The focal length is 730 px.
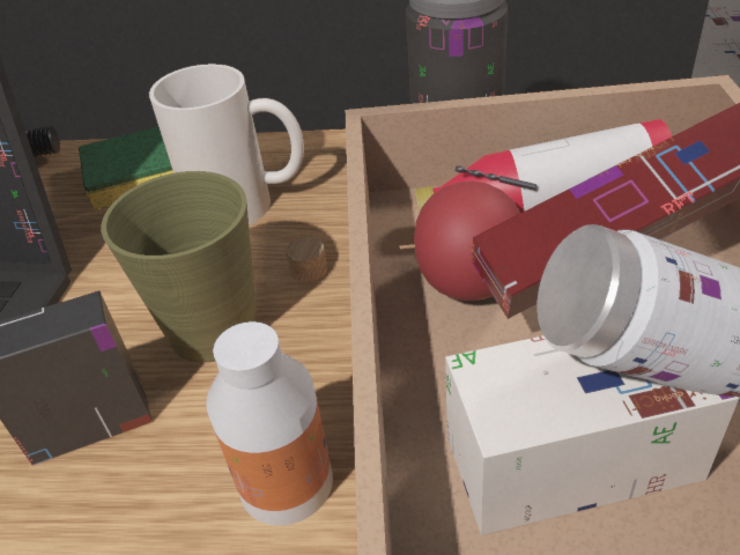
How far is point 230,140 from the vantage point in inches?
21.44

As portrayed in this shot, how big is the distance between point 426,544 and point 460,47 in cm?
35.8

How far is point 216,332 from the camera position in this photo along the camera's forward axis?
46.9 cm

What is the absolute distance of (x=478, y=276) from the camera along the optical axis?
46.0 centimetres

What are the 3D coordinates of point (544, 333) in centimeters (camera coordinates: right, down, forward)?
(8.2, 2.6, 34.1)

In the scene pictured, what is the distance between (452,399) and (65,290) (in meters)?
0.325

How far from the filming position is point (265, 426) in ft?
1.123

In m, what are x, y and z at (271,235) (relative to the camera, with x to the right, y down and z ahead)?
(-0.079, -0.034, 0.585)

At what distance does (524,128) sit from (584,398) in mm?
288

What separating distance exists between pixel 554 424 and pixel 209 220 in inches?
10.55

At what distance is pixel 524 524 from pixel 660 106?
0.355 metres

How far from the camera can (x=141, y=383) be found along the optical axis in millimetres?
469

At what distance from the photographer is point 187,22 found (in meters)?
0.866

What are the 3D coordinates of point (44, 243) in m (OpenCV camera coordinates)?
(-0.238, -0.025, 0.540)

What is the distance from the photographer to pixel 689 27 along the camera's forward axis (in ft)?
2.734

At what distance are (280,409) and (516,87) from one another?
2.185 feet

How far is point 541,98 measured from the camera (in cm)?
56.1

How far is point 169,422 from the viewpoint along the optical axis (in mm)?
455

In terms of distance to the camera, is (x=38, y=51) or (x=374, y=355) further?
(x=38, y=51)
